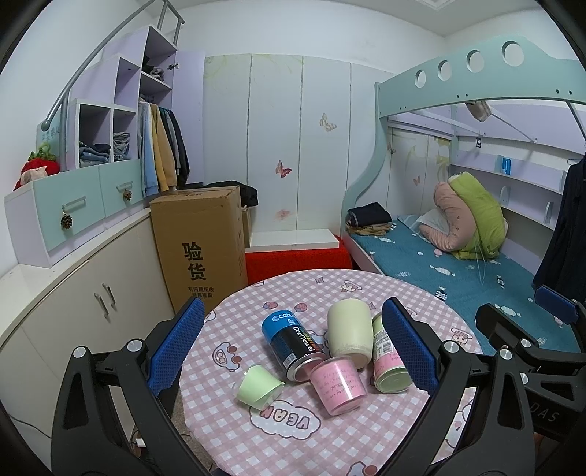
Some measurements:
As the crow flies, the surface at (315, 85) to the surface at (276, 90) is 30 cm.
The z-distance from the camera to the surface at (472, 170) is 145 cm.
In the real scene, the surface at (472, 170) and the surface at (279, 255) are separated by 180 cm, point to point.
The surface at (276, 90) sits 142 cm from the camera.
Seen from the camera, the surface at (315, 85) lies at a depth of 144 cm.
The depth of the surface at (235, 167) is 160 cm.
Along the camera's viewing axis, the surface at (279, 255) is 146 cm out.
